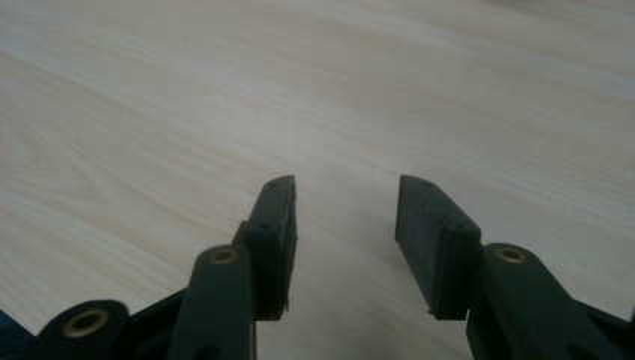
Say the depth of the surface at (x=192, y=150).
Around 6.9 inches.
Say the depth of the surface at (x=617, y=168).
Around 5.2 inches.
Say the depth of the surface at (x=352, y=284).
Around 5.5 inches.
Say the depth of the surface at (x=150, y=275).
Around 6.3 inches.
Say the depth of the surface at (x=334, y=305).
Around 5.5 inches.
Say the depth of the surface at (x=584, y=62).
Around 5.7 inches.
